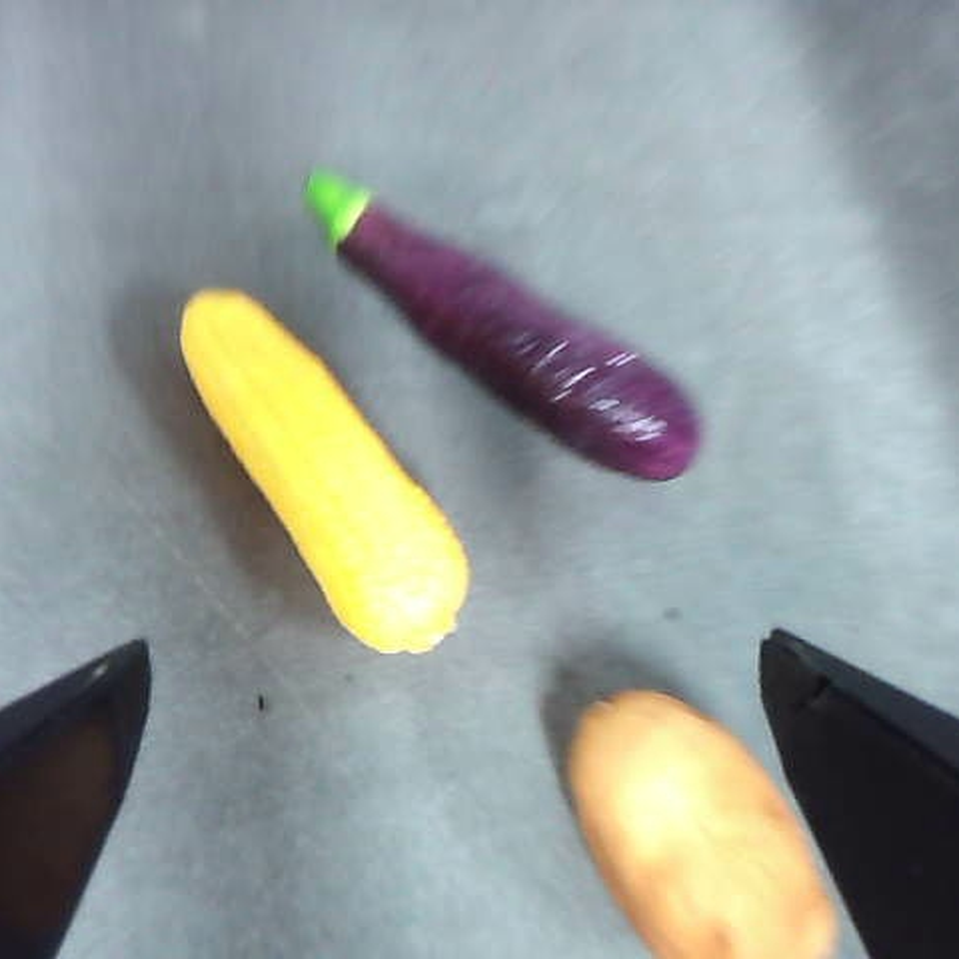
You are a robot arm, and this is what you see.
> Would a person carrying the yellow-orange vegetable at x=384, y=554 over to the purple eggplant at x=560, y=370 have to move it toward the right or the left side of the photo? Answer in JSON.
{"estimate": "right"}
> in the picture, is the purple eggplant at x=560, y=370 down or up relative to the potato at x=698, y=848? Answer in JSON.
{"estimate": "up"}
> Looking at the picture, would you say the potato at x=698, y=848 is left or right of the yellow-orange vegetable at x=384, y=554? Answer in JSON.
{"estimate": "right"}
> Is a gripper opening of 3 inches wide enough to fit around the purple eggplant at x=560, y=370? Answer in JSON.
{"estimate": true}
